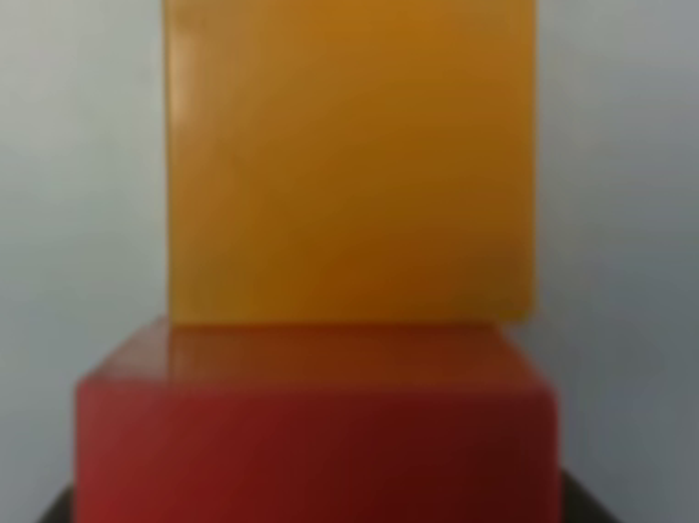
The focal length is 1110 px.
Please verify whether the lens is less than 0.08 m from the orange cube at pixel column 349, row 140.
no
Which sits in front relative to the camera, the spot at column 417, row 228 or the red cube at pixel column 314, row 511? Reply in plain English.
Measured from the camera, the closer of the spot at column 417, row 228 and the red cube at pixel column 314, row 511 is the red cube at pixel column 314, row 511.
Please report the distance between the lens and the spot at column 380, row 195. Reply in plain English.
The spot at column 380, row 195 appears at a camera distance of 0.120 m.
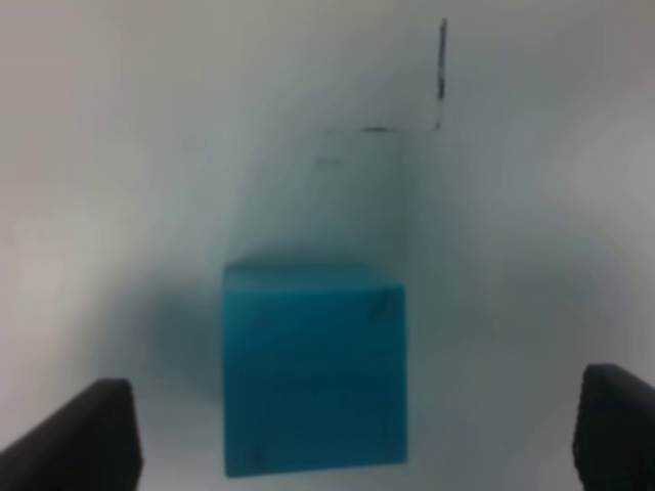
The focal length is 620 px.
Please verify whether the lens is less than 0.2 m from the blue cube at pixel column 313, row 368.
yes
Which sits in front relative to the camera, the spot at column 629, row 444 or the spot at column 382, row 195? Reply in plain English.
Measured from the camera, the closer of the spot at column 629, row 444 and the spot at column 382, row 195 is the spot at column 629, row 444.
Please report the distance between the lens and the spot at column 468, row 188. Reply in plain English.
The spot at column 468, row 188 appears at a camera distance of 0.171 m.
